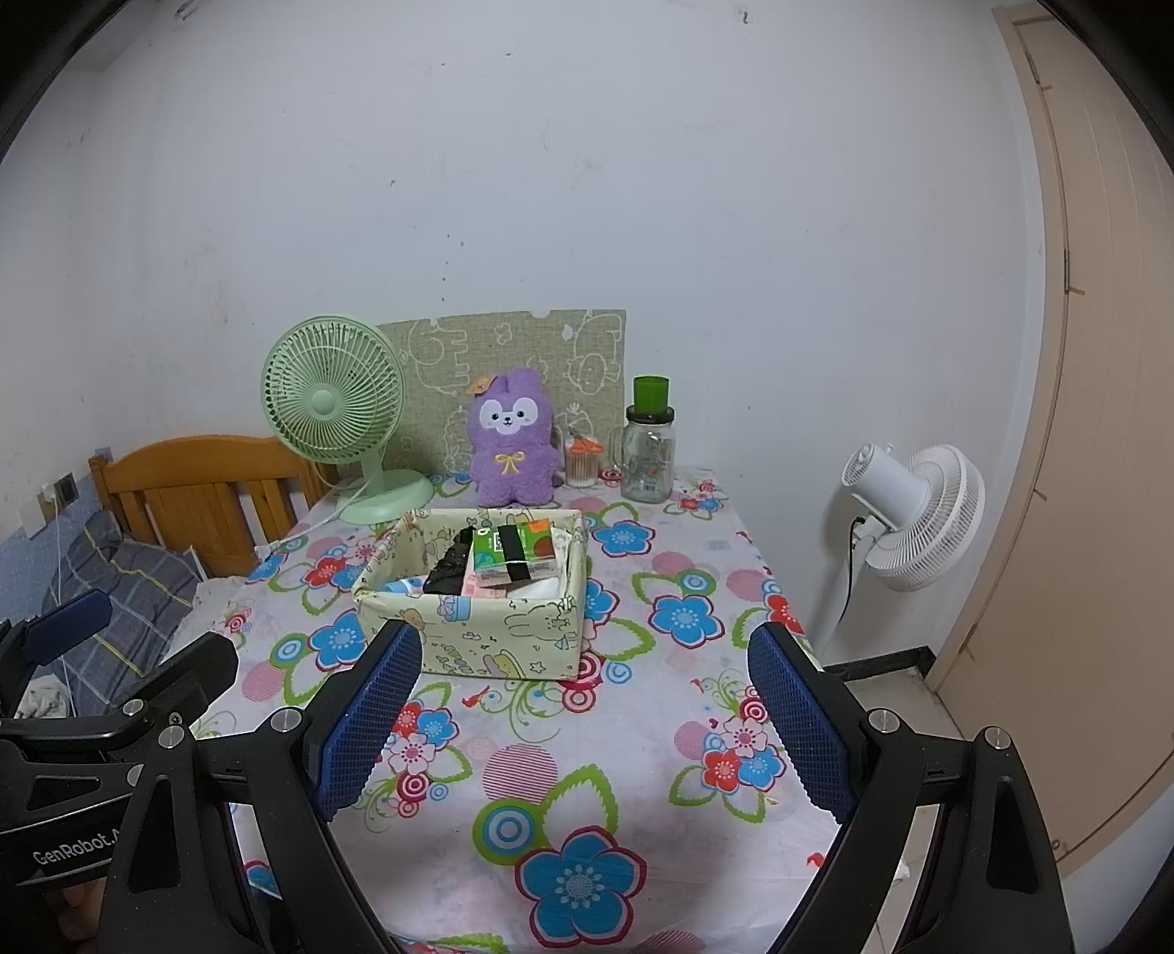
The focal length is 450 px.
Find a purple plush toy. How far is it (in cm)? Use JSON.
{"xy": [515, 461], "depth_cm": 66.6}
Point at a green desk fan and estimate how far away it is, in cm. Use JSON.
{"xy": [332, 379], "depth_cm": 50.7}
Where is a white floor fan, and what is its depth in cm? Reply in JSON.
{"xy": [927, 501], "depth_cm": 62.1}
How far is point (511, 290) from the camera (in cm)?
67.3
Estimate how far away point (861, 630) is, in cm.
106.3
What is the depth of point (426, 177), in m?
0.568
